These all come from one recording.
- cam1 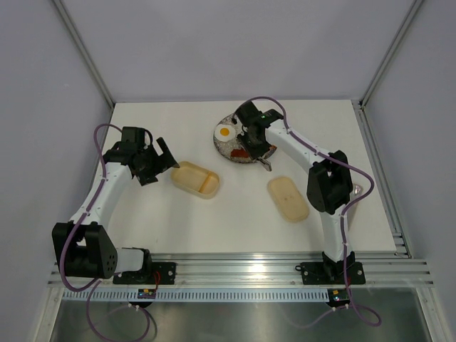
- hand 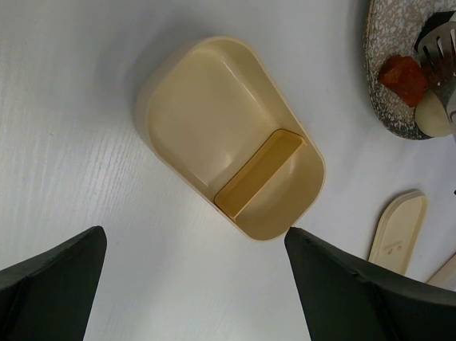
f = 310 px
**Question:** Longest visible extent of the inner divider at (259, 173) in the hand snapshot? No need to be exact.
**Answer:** 0.10 m

